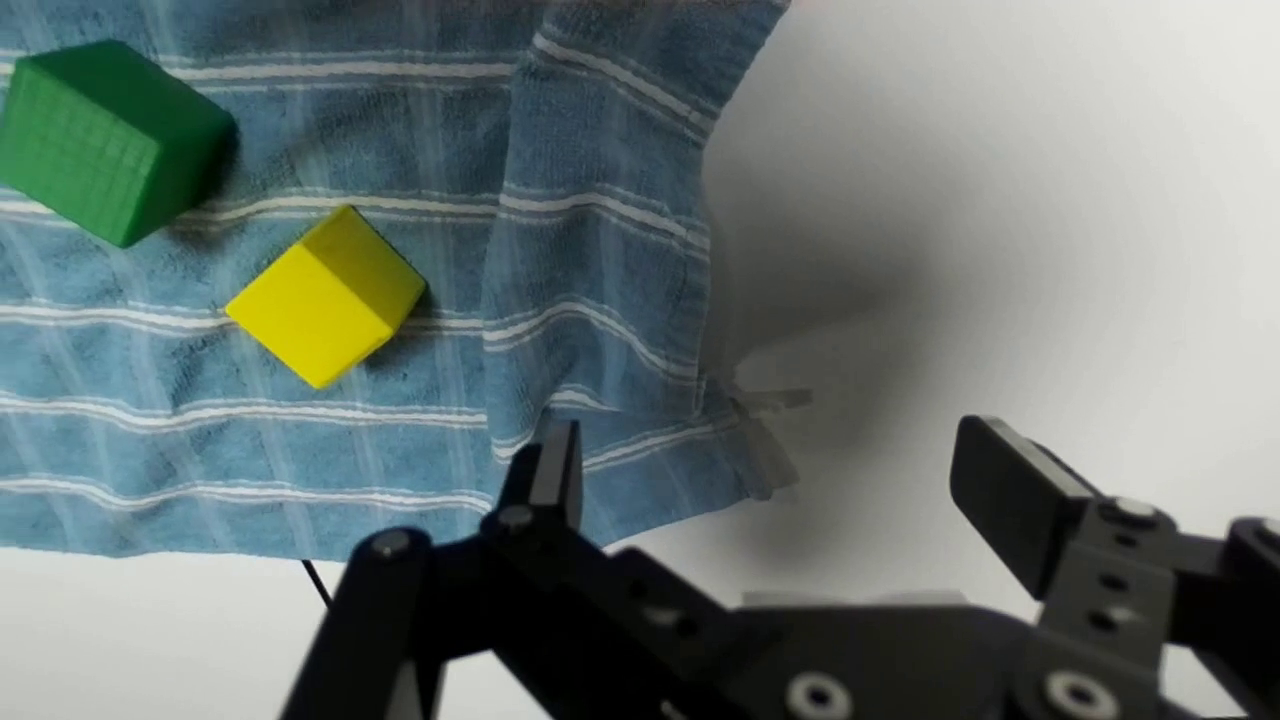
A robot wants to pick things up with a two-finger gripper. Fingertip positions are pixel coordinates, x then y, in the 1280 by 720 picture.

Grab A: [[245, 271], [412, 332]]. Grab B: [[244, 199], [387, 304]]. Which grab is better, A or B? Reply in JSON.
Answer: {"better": "A", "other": "finger_hits_object"}

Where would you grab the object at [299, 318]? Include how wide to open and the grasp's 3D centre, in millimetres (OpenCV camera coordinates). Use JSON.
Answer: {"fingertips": [[266, 236], [407, 331]], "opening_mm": 69, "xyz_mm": [-127, -32, 301]}

